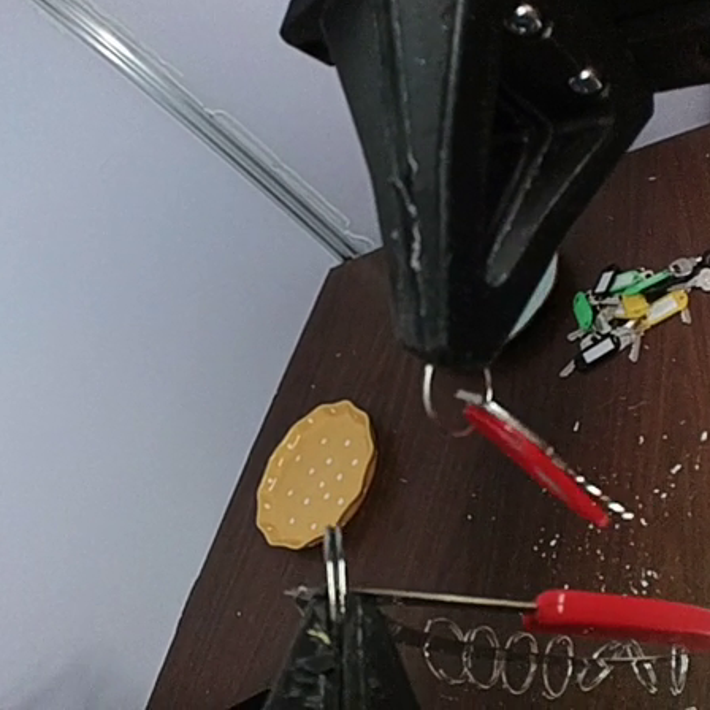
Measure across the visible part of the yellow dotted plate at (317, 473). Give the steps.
Physical size ≈ 19.3 cm
Opposite edges: (287, 547), (349, 401)
Size in pixels = √((349 - 287)² + (547 - 401)²) = 159 px
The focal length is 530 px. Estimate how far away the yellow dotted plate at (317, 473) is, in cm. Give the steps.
Distance = focal length × physical size / size in pixels = 530 × 19.3 / 159 = 64.3 cm
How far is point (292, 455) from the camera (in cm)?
69.0
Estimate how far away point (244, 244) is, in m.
0.874
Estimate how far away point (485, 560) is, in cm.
41.5
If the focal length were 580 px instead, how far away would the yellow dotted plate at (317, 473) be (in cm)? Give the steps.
Distance = focal length × physical size / size in pixels = 580 × 19.3 / 159 = 70.4 cm
